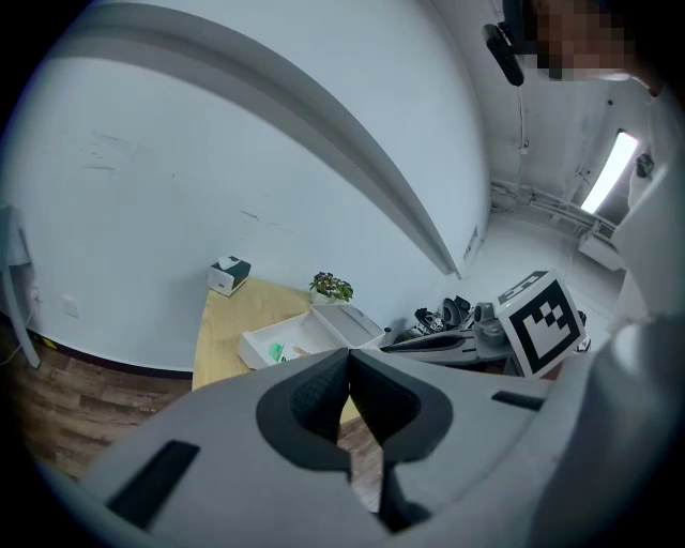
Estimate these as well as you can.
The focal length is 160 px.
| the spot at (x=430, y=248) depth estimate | 158.4 cm |
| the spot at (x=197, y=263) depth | 49.1 cm |
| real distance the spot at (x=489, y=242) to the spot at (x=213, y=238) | 430.9 cm |
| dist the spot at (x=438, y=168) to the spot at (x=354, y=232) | 72.7 cm |
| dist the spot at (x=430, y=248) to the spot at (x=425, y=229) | 36.3 cm |
